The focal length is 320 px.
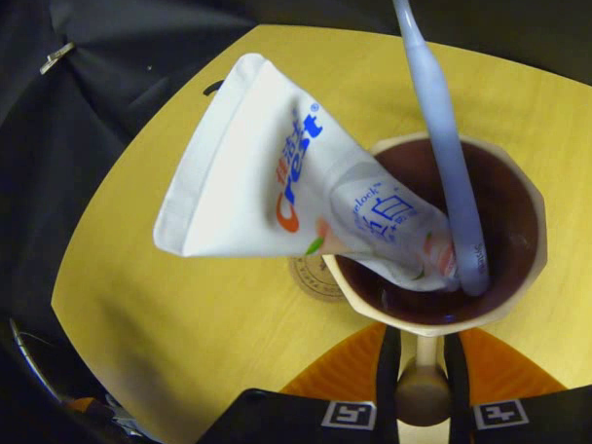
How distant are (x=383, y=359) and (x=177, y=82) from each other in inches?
30.89

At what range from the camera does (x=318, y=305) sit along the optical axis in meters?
0.248

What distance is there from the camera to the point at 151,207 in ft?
1.268

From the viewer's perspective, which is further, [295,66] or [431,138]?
[295,66]

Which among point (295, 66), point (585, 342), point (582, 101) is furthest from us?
point (295, 66)

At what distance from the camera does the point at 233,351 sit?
0.869 ft

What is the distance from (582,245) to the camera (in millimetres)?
168

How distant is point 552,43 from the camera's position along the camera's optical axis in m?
0.185

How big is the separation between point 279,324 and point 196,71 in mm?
650

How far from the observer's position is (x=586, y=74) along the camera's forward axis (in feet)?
0.620

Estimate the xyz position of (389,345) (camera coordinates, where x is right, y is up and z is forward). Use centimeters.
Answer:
(3.3, -5.8, 11.6)

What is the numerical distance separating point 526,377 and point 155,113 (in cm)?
87.2

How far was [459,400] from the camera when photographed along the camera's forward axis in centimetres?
6.7

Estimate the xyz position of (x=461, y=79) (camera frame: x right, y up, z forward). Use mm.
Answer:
(174, 182, 278)

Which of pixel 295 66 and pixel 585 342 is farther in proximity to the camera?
pixel 295 66

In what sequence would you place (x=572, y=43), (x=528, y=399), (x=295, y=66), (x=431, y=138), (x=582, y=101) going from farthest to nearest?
(x=295, y=66) > (x=582, y=101) > (x=572, y=43) > (x=431, y=138) > (x=528, y=399)

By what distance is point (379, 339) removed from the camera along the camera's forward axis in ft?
0.403

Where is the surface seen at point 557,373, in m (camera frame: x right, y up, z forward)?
(0.170, -0.141, 0.145)

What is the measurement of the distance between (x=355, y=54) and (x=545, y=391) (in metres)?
0.439

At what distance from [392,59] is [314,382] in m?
0.391

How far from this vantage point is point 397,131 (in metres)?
0.282

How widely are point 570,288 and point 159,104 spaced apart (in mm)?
886

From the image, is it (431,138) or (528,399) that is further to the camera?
(431,138)
